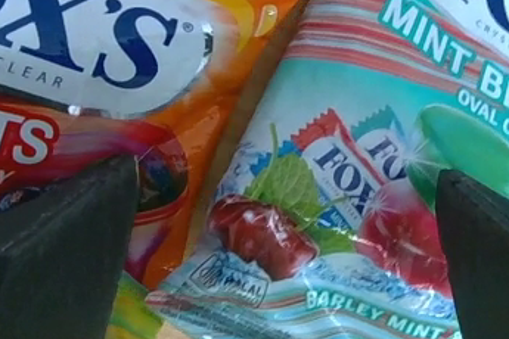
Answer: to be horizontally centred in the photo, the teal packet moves left.
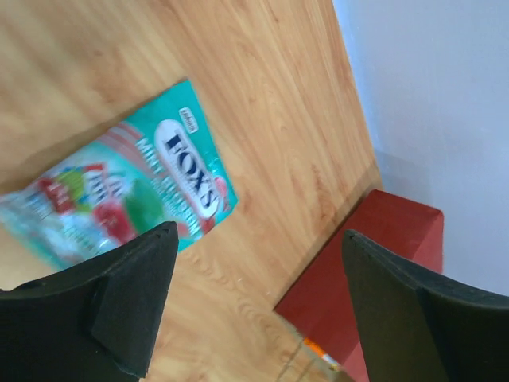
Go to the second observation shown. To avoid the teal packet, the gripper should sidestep right.
